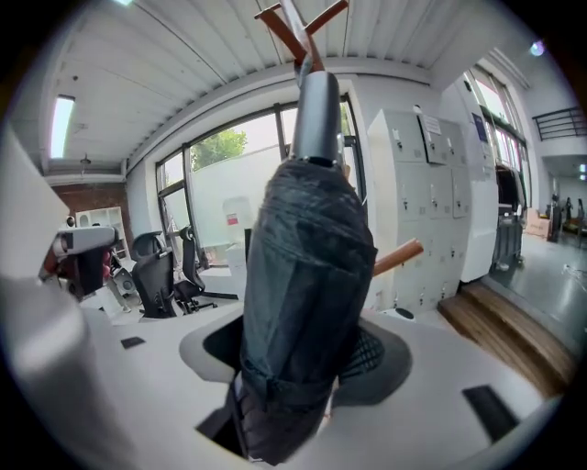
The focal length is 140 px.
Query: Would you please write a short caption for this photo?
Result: A folded black umbrella hangs in front of the camera in a bright room with lockers, office chairs and large windows.
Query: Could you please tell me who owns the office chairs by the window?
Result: I'm afraid the photo can't show who owns the chairs.
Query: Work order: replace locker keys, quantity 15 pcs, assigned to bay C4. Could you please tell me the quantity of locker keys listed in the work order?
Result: 15 pcs
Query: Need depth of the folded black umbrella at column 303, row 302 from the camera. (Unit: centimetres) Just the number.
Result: 6
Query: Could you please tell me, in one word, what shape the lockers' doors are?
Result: Rectangular
